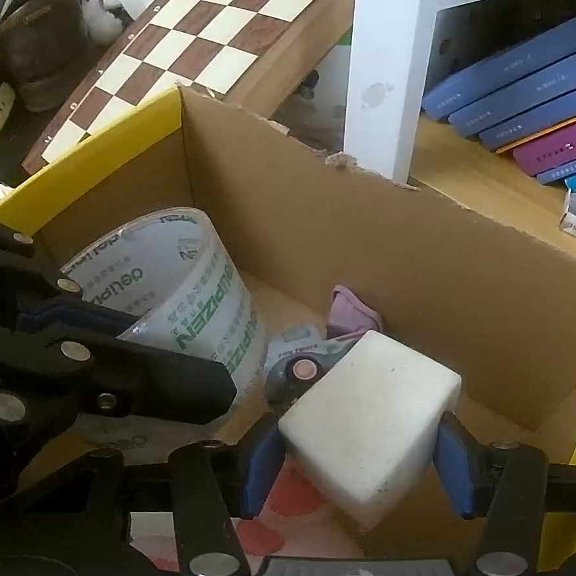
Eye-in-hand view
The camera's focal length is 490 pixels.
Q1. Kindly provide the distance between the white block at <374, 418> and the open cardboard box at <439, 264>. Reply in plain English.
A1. Around 3.5 inches.

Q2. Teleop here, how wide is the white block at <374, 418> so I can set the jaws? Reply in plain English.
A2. 2.0 inches wide.

